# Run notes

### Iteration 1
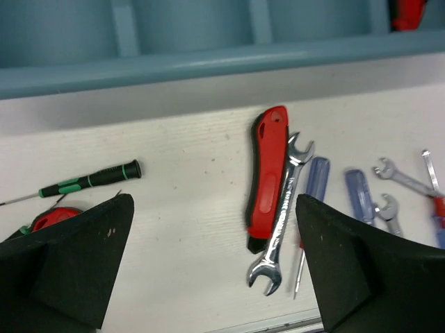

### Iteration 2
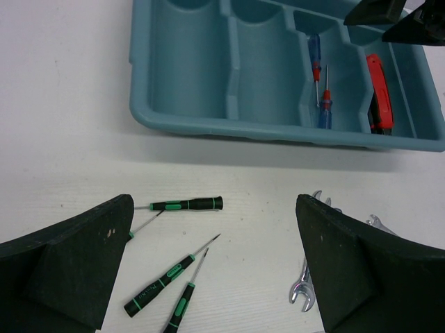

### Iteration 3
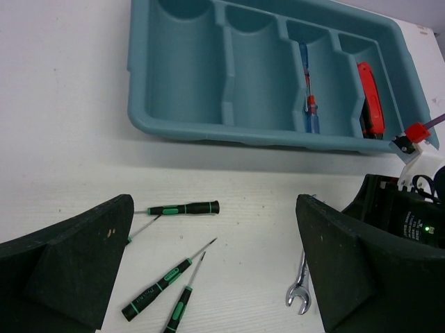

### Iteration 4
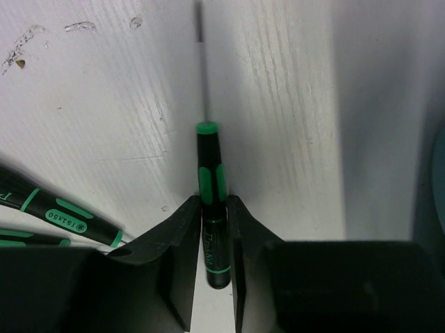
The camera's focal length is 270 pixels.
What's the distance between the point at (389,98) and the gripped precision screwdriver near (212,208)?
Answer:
9.9 cm.
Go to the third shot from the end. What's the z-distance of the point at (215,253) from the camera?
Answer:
36.9 cm.
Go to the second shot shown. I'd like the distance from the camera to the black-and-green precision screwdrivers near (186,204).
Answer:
36.4 cm.
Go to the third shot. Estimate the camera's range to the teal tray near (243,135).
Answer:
34.0 cm.
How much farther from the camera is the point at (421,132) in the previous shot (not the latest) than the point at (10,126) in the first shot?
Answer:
5.2 cm.
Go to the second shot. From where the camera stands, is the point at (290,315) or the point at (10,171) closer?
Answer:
The point at (10,171).
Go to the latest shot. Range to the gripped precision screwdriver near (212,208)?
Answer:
13.6 cm.
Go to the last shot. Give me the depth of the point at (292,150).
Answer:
13.8 cm.
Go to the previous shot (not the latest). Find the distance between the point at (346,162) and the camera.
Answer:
50.3 cm.
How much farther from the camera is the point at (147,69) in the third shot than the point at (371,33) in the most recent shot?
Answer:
21.7 cm.
